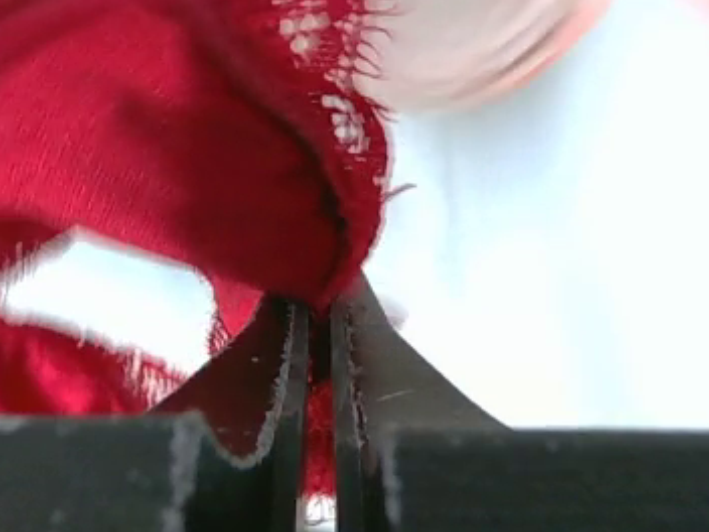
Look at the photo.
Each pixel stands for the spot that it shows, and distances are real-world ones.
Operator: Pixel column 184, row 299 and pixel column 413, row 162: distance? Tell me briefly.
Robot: They're about 14.8 centimetres apart.
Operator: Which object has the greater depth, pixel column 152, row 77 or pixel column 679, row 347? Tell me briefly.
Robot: Pixel column 679, row 347 is the more distant one.
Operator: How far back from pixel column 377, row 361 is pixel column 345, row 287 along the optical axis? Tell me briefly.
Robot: 3.2 centimetres.
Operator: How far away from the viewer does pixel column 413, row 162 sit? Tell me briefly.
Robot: Depth: 33.1 centimetres.
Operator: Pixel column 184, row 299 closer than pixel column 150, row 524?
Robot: No
